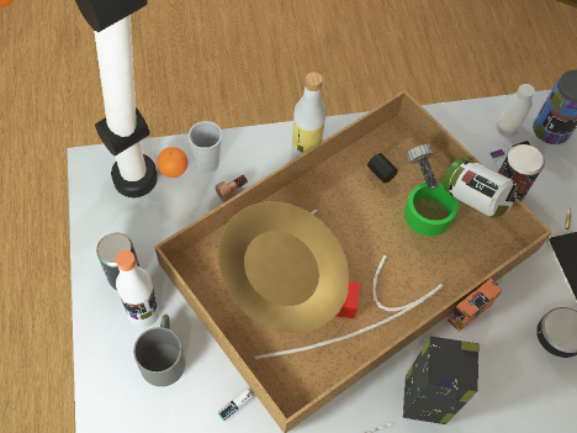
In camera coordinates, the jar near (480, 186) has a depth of 1.38 m.
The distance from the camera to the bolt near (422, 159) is 1.47 m.
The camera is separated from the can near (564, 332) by 1.36 m.
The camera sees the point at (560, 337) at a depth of 1.35 m.
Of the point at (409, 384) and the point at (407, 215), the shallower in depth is the point at (409, 384).
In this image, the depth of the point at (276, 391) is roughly 1.31 m.
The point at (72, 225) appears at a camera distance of 1.46 m.
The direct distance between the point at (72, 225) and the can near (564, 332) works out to 0.93 m.
